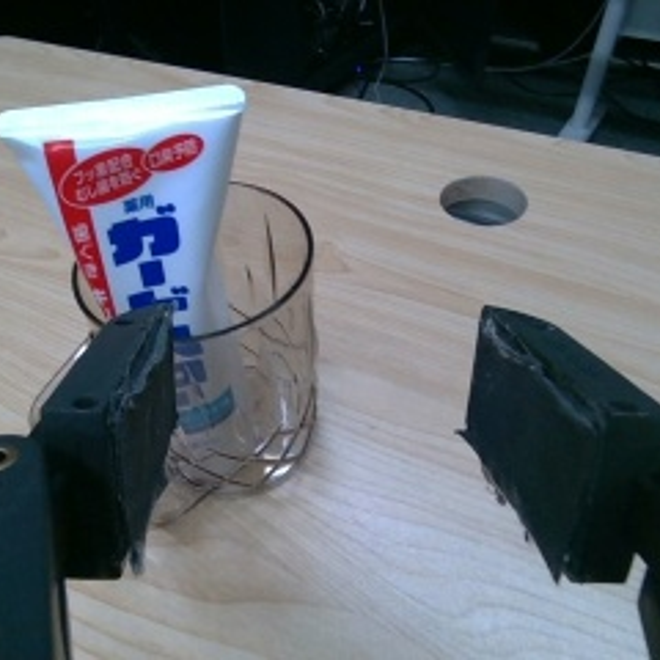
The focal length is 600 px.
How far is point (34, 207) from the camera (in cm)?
39.5
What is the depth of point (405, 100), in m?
1.65
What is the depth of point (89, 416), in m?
0.07
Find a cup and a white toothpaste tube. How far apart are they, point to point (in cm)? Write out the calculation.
Cup: pixel (237, 457), depth: about 21.9 cm
White toothpaste tube: pixel (127, 158), depth: about 14.6 cm
Offset across the image: about 9.2 cm
Depth offset = 21.9 - 14.6 = 7.3 cm
Distance = sqrt(offset across the image^2 + depth offset^2) = sqrt(9.2^2 + 7.3^2) = 11.7 cm
